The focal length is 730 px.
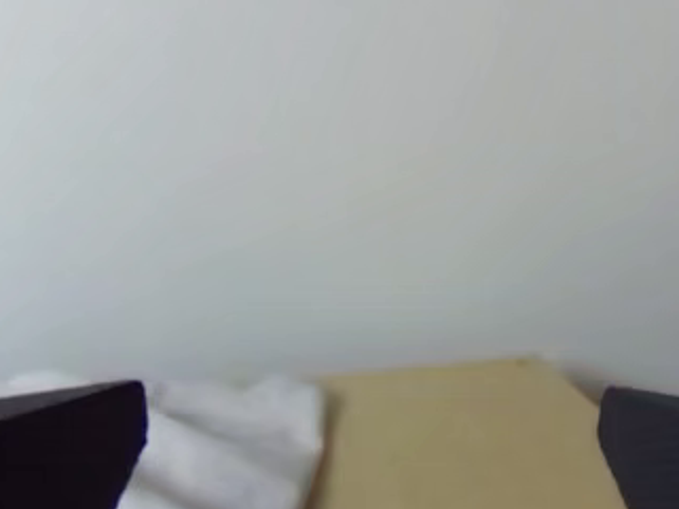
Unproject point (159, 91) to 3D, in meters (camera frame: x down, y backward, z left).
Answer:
(-0.128, -0.554, 0.143)

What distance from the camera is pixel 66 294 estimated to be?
574mm

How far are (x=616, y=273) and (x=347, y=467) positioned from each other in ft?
1.20

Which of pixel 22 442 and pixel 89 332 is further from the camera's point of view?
pixel 89 332

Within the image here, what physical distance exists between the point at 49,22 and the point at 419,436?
42.0cm

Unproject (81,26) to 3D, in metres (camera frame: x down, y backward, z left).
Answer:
(-0.179, -0.531, 0.206)

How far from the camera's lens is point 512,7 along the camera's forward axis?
1.933 ft

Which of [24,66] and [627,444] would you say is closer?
[627,444]

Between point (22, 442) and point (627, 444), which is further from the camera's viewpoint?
point (627, 444)

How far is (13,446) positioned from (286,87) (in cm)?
52.1

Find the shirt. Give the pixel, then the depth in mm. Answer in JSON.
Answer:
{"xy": [210, 478], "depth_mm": 397}

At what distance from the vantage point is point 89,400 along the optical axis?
0.296 ft

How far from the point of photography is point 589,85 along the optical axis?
24.33 inches

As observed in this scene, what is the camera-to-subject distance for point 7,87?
1.743ft

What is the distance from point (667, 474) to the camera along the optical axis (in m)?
0.09

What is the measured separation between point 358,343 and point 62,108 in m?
0.32

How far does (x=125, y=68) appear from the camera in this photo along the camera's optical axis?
0.55 meters

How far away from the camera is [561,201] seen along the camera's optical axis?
2.090 ft
